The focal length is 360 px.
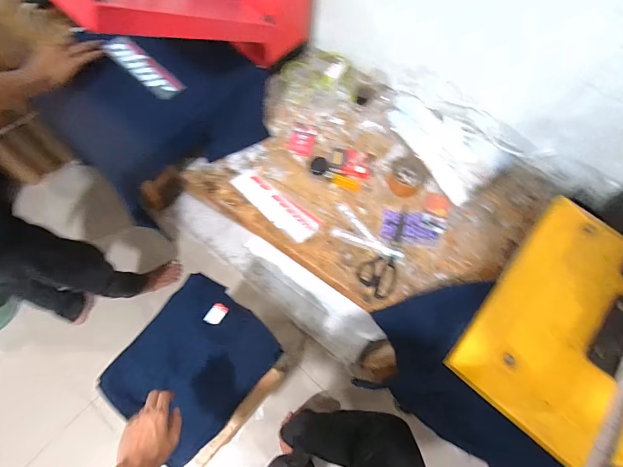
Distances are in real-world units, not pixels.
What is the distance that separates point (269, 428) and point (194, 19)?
4.110ft

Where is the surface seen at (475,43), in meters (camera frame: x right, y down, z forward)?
(0.362, -0.421, 0.800)

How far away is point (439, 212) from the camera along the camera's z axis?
2.646 feet

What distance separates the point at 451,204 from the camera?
2.736 ft

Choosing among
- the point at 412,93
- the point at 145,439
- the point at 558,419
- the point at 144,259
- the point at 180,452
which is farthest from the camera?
the point at 144,259

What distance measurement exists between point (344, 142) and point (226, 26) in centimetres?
35.5

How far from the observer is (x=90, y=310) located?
1352 mm

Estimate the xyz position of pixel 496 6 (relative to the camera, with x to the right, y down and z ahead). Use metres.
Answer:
(0.386, -0.475, 0.754)

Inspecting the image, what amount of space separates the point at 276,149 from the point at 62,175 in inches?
46.36

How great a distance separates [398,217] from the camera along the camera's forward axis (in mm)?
795

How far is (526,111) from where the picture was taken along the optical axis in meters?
0.795

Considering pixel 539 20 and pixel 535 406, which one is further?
pixel 539 20

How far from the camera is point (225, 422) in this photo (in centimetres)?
83.5

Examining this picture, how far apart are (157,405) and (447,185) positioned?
0.744 m

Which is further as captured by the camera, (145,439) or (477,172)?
(477,172)

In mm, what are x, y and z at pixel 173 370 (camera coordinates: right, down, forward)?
(-327, 323, 836)

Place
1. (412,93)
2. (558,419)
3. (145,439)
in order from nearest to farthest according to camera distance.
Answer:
(558,419), (145,439), (412,93)

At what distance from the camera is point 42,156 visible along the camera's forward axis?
1487mm

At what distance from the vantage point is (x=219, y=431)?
0.828 meters

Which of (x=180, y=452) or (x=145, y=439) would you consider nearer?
(x=145, y=439)

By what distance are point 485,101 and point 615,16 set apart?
0.818 ft

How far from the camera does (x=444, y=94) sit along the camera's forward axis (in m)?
0.876

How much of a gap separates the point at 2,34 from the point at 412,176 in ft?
4.454
